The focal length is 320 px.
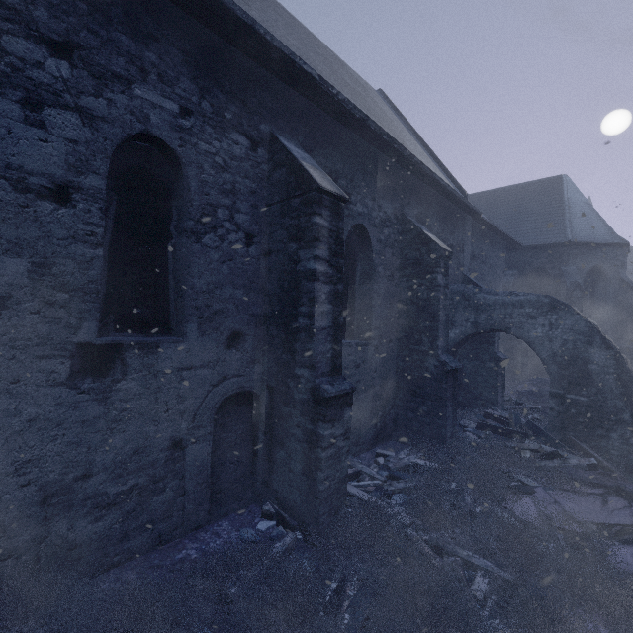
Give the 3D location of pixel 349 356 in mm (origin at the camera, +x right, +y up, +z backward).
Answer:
(733, -886, -7000)

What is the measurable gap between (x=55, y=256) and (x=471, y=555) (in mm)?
6140

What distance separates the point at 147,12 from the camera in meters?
3.93

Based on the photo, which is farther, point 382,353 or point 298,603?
point 382,353

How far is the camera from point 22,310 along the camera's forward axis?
322cm

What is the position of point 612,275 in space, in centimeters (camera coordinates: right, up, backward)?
(1506, 209, -1609)

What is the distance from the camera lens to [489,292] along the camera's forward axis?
9789mm

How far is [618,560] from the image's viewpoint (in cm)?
413

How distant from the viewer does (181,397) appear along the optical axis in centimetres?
440

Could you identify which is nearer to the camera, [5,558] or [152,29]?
[5,558]

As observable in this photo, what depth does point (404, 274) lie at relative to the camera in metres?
8.23

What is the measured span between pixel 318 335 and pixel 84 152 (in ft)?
11.5

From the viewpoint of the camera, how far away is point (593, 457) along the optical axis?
7.16 m

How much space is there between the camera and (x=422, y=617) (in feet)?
9.95

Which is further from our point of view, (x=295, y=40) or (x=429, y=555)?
(x=295, y=40)

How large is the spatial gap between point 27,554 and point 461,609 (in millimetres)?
4489

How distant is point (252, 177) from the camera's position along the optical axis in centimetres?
508

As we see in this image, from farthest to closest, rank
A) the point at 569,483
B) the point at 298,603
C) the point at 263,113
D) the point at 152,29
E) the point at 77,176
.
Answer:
the point at 569,483
the point at 263,113
the point at 152,29
the point at 77,176
the point at 298,603

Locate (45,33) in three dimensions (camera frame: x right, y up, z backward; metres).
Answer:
(-2.80, 2.93, -3.27)

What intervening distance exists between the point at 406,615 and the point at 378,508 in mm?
1813

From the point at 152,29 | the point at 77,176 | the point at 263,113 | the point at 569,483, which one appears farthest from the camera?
the point at 569,483

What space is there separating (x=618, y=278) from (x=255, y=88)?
64.9 feet

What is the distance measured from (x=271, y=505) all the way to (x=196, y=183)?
4.99m
